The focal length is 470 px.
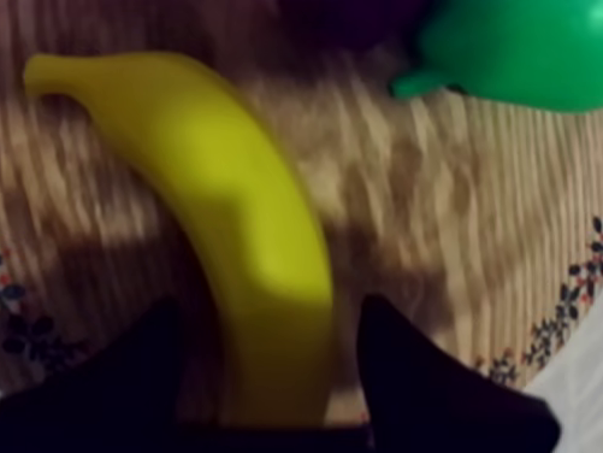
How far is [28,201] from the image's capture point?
4.56 inches

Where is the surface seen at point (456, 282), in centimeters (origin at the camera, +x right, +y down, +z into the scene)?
(5.4, 2.0, 15.7)

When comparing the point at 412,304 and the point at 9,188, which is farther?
the point at 412,304

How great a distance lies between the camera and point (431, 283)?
155 mm

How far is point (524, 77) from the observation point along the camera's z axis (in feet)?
0.387

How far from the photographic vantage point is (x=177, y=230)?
0.429ft

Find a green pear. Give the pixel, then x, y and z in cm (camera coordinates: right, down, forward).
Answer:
(544, 47), at (6.6, -4.9, 10.8)

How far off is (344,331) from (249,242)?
6.1 centimetres

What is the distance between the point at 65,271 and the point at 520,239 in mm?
155

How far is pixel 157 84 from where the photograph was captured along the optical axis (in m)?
0.102

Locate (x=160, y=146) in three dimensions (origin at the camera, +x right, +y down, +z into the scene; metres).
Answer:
(-0.032, -0.018, 0.101)

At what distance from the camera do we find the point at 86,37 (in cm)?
11.6

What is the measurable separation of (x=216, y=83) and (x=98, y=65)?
0.031 metres

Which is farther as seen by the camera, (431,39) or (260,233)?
(431,39)

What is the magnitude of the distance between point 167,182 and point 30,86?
4.9 cm

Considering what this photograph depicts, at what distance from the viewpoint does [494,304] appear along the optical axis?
16.1 centimetres

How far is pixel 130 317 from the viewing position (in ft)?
0.421

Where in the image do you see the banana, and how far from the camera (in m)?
[232, 205], 0.102 m

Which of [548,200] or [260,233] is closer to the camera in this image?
[260,233]
